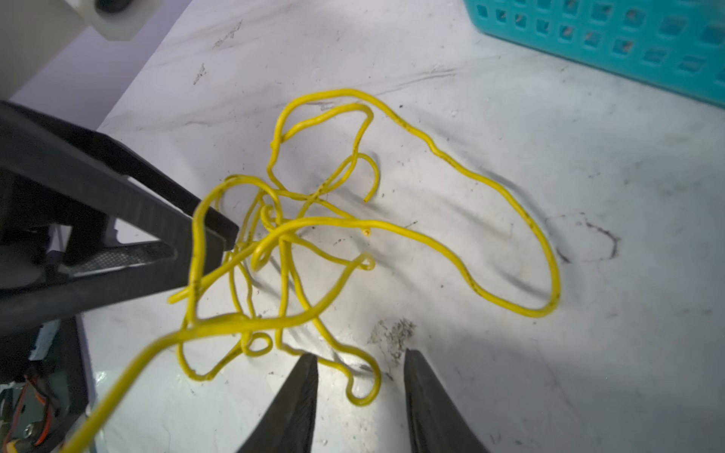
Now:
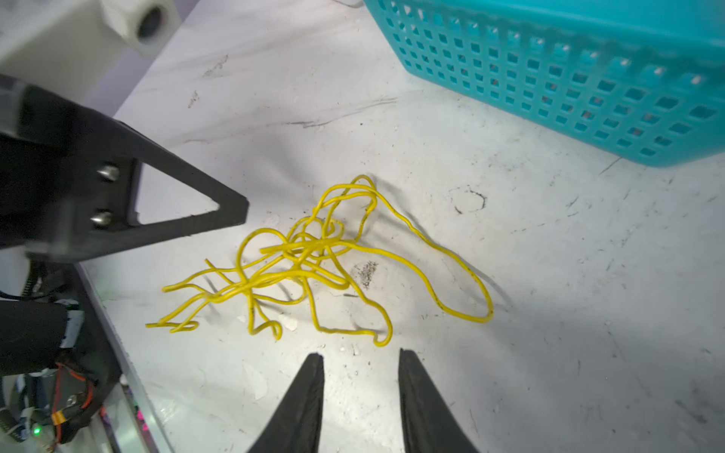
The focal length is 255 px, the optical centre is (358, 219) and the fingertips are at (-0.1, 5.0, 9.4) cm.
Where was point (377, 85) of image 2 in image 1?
[427, 51]
